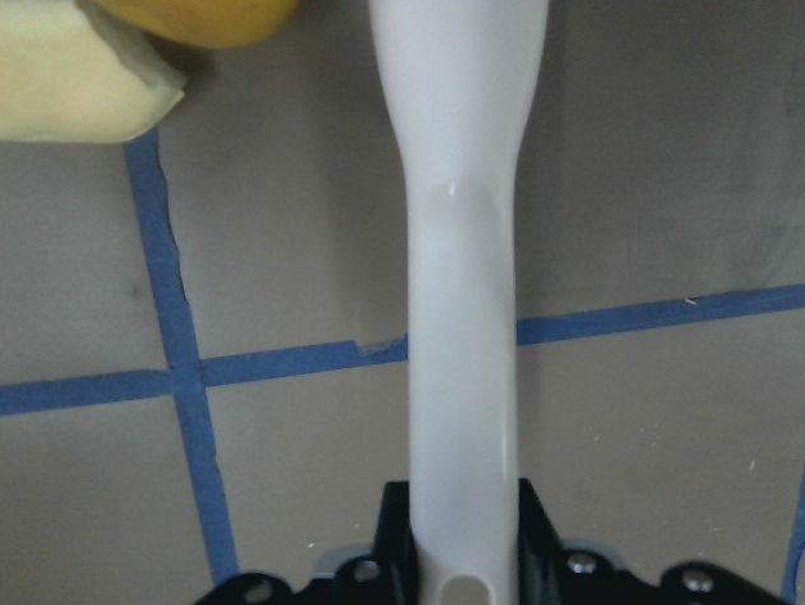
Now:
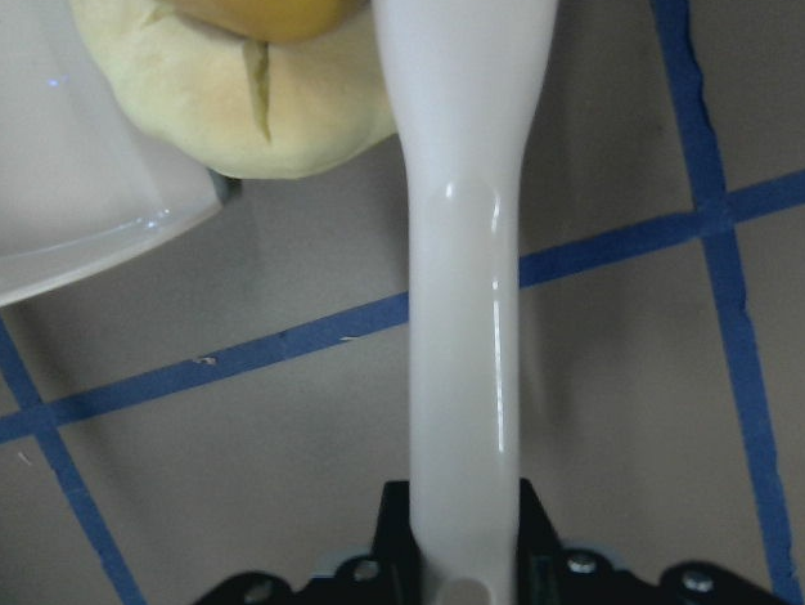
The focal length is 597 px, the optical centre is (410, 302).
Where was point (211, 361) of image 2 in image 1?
out of view
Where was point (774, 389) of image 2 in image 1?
[240, 530]
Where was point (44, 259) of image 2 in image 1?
out of view
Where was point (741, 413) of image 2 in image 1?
[209, 548]
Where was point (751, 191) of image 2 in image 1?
[222, 360]
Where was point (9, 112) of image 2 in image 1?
out of view
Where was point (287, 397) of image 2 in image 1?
out of view
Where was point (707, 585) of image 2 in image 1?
on the gripper
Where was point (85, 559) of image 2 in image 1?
out of view
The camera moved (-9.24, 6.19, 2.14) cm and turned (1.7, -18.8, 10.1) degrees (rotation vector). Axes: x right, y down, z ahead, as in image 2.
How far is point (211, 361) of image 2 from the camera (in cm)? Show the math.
In image 1: out of view, so can't triangulate
Depth ≈ 20.4 cm
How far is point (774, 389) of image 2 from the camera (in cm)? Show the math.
In image 1: (240, 530)
Lens distortion: small
With the camera's turn undone = (240, 530) rotated by (-1.7, 18.8, -10.1) degrees = (482, 553)
Shift in x = 482 - 774 = -292 px
Pixels from centre = 482 - 410 = 72 px
Depth = (focal length × move right - pixels from centre × move ahead) / shift = (597 × (-9.24) - 72 × 2.14) / (-292) = (-5516.28 - 154.08) / (-292) = -5670.36 / (-292) = 19.4 cm
